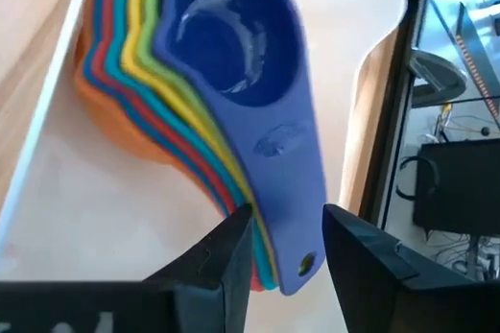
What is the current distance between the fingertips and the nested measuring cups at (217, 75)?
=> approx. 0.056 m
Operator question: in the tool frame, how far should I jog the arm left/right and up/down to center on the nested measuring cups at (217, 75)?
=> 0.026 m left, 0.046 m up
